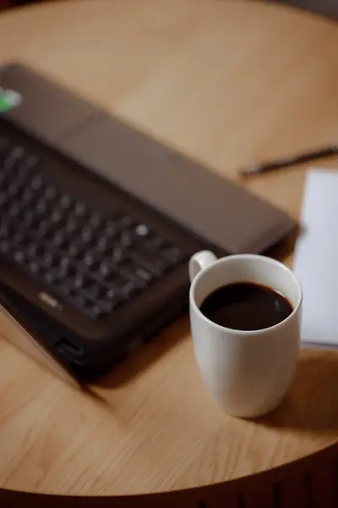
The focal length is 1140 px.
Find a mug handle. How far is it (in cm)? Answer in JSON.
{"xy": [200, 262], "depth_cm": 90.0}
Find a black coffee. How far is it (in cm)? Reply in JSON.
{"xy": [246, 306], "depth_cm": 87.3}
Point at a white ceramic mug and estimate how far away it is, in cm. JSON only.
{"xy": [245, 352], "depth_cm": 83.3}
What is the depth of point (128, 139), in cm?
117.3
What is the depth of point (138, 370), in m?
0.93
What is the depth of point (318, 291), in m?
0.98
